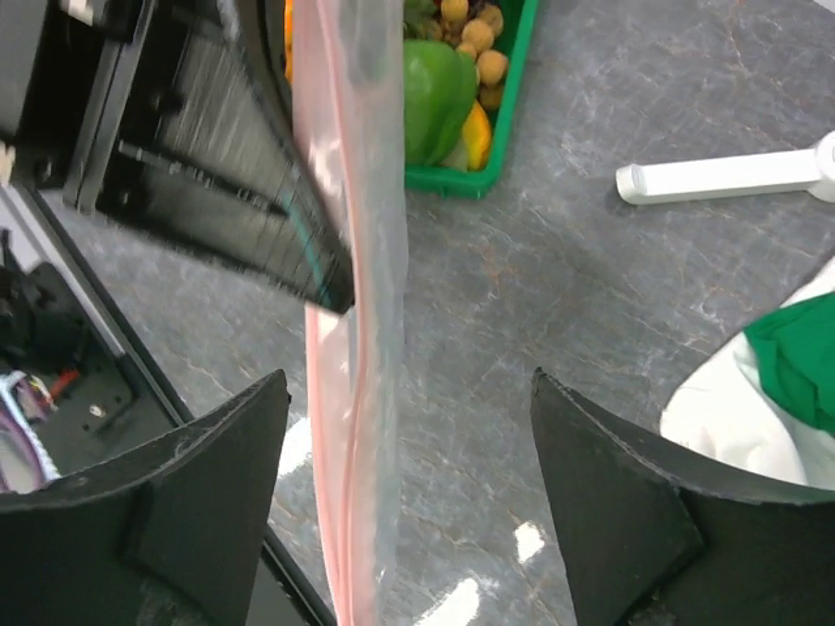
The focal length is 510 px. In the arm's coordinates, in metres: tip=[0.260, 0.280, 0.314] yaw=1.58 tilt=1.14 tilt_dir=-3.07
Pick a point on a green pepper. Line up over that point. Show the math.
Green pepper: at (439, 74)
Going straight down, the gripper lands at: (466, 432)
Offset right in the image ≈ -0.004 m
Offset up in the image ≈ 0.253 m
Image right, in the arm's axes = (cos(yaw), sin(yaw)) = (cos(1.58), sin(1.58)) = (-0.009, 1.000)
Image up, in the arm's axes = (-sin(yaw), cos(yaw)) = (-1.000, -0.009)
Move = offset right × image right + offset up × image up = -0.004 × (-0.009, 1.000) + 0.253 × (-1.000, -0.009) = (-0.253, -0.006) m
Target = tip + move = (0.260, 0.280) + (-0.253, -0.006) = (0.007, 0.274) m
Distance to move = √((-0.253)² + (-0.006)²) = 0.253 m
Lined up before the move (within 0.02 m)? 0.253 ≥ 0.02, so no
